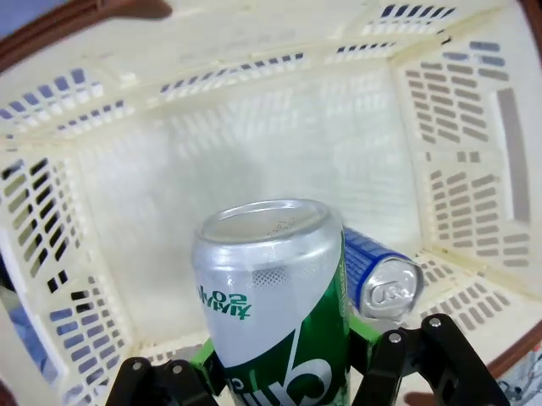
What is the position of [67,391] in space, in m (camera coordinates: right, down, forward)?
(-0.144, 0.118, 0.151)

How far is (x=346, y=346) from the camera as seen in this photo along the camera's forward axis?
0.11 meters

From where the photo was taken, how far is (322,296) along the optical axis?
9.3 centimetres

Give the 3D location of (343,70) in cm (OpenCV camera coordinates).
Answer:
(6.9, -15.5, 28.9)

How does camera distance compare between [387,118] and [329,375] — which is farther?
[387,118]

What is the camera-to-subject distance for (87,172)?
0.859 ft

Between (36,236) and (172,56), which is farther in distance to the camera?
(36,236)

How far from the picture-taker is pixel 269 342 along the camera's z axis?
9.2cm

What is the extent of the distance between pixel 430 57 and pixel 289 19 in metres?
0.17

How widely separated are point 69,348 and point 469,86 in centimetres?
37.9

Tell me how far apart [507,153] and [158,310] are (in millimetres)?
361

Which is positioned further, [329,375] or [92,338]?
[92,338]

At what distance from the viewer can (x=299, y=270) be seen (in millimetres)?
88

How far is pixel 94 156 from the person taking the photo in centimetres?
26.0

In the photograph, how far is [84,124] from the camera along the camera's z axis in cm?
22.3

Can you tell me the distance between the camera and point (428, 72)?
0.810 feet

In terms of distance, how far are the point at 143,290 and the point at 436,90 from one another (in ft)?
1.16

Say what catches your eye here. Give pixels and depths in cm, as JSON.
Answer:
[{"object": "green can", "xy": [271, 297], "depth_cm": 8.8}, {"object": "blue can", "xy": [386, 284], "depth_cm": 19.7}]
